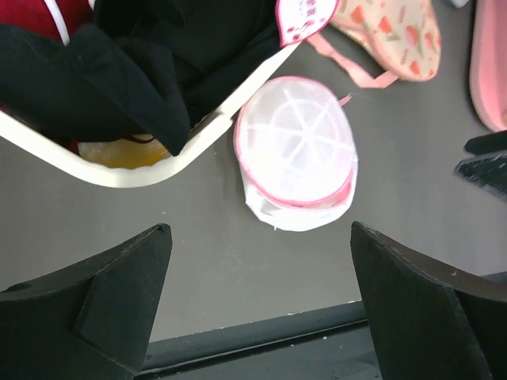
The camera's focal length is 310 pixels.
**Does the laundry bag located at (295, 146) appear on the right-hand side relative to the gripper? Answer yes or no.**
Yes.

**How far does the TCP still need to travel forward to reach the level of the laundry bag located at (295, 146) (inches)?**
Along the gripper's pointing direction, the laundry bag located at (295, 146) lies ahead of the fingertips by 7.2in.

